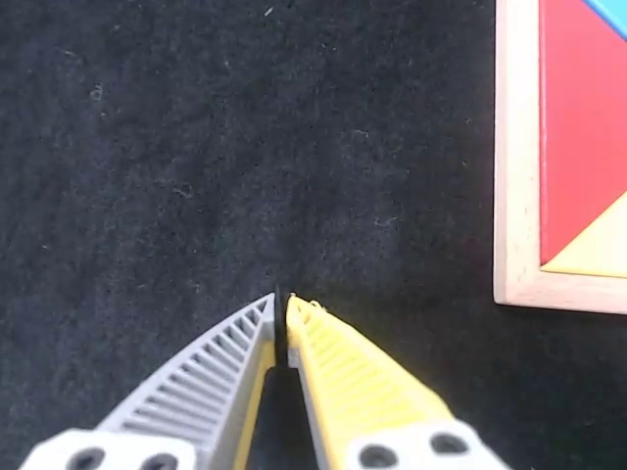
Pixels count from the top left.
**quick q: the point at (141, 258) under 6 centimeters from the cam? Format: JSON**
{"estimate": false}

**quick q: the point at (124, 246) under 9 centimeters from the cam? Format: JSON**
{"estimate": false}

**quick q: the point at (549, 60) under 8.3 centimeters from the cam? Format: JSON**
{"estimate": false}

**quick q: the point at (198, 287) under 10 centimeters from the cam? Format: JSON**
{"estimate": false}

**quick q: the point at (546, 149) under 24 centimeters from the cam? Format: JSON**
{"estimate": true}

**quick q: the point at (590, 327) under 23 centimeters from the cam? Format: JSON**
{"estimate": true}

